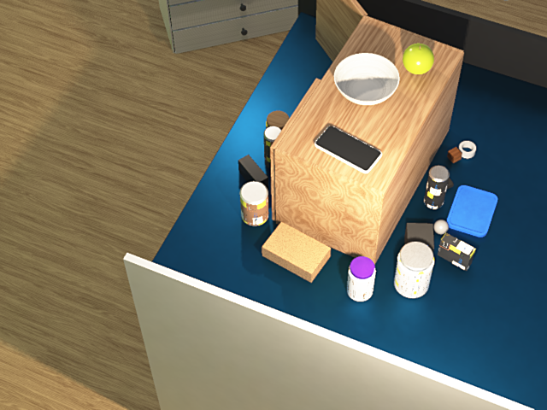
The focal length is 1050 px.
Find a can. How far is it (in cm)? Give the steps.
Location: (254, 203)
Endpoints: (254, 181), (254, 225)
Size in pixels = 225 - 181 = 44 px
Physical size ≈ 12.1 cm
Depth = focal length × physical size / size in pixels = 1050 × 12.1 / 44 = 288.8 cm
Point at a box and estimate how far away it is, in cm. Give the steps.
Location: (296, 251)
Endpoints: (269, 237), (322, 266)
Size in pixels = √((322 - 269)² + (266 - 237)²) = 60 px
Physical size ≈ 16.0 cm
Depth = focal length × physical size / size in pixels = 1050 × 16.0 / 60 = 280.0 cm
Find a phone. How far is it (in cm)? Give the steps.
Location: (348, 149)
Endpoints: (321, 135), (375, 163)
Size in pixels = √((375 - 321)² + (163 - 135)²) = 61 px
Physical size ≈ 15.5 cm
Depth = focal length × physical size / size in pixels = 1050 × 15.5 / 61 = 266.8 cm
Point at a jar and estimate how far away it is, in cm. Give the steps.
Location: (361, 278)
Endpoints: (347, 277), (374, 280)
Size in pixels = √((374 - 347)² + (280 - 277)²) = 27 px
Physical size ≈ 6.6 cm
Depth = focal length × physical size / size in pixels = 1050 × 6.6 / 27 = 256.7 cm
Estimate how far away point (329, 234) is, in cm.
273.0
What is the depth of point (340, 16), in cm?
295.3
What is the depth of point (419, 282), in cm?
261.4
